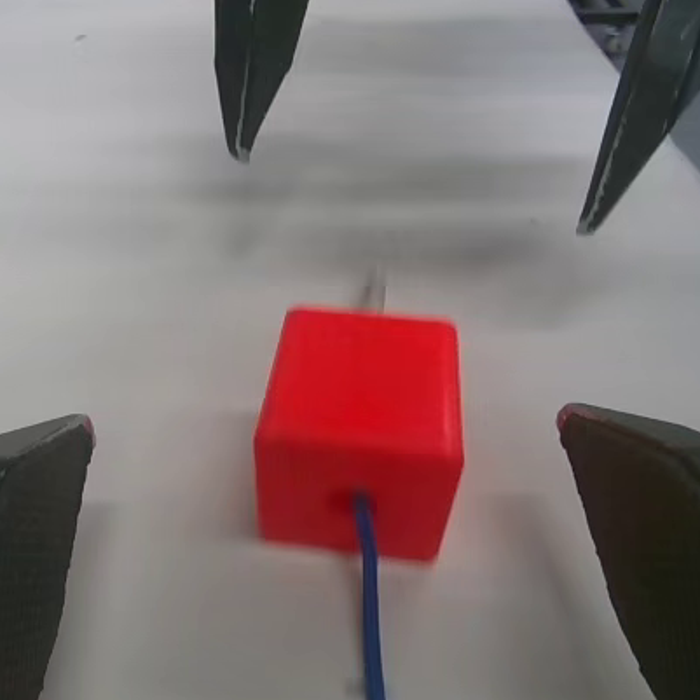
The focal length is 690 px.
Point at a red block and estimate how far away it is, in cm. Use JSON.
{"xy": [360, 409], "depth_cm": 10.0}
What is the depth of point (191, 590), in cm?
10.8
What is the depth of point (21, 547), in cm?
7.3
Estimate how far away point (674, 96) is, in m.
0.118
